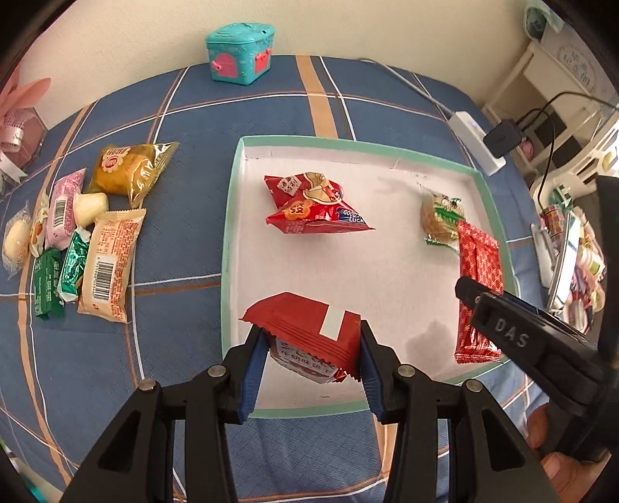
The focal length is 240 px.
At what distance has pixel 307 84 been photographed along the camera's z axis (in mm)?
266

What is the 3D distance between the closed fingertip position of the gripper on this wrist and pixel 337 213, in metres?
0.082

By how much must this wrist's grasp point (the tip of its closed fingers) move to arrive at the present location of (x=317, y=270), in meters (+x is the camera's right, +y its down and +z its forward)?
(0.007, -0.031, 0.067)

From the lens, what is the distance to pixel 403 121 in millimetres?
272

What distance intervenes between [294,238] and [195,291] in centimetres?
9.6

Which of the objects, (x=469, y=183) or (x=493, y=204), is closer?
(x=493, y=204)

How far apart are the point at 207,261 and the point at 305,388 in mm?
132

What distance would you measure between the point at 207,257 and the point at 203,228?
0.092 ft

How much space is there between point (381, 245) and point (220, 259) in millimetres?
144

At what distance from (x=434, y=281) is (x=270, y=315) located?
179 millimetres

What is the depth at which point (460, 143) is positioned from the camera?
0.288 m

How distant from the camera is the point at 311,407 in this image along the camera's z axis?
15.1cm

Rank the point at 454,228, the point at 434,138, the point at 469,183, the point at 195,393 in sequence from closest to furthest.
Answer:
the point at 195,393 → the point at 454,228 → the point at 469,183 → the point at 434,138

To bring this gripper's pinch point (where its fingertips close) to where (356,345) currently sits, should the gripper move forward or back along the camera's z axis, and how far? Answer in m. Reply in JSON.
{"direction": "back", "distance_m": 0.033}

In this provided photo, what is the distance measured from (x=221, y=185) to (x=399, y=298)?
0.646ft

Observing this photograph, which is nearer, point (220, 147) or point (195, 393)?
point (195, 393)

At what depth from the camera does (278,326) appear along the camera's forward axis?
0.096m

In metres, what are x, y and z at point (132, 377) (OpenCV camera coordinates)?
(-0.155, 0.099, 0.150)

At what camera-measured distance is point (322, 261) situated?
200 mm

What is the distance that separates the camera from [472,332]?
0.469ft

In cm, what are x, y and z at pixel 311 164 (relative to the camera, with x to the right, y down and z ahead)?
(0.3, -10.3, 22.6)

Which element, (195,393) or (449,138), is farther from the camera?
(449,138)

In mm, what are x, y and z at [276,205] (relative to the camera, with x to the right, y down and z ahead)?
(-28, -52, 201)

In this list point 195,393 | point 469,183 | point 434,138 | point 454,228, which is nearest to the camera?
point 195,393

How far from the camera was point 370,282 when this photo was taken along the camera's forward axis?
20.1cm

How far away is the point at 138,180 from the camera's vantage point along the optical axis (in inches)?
6.60

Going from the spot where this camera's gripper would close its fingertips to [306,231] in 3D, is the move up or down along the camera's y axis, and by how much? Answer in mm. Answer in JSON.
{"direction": "up", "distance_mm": 59}
